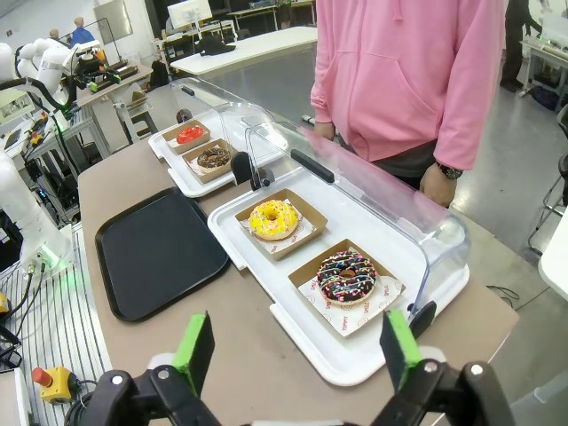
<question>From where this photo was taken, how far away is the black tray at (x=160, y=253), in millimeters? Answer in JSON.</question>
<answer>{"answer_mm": 682}</answer>
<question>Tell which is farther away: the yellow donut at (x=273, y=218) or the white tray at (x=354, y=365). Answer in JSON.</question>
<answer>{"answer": "yellow donut"}</answer>
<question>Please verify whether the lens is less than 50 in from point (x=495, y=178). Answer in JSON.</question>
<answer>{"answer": false}</answer>
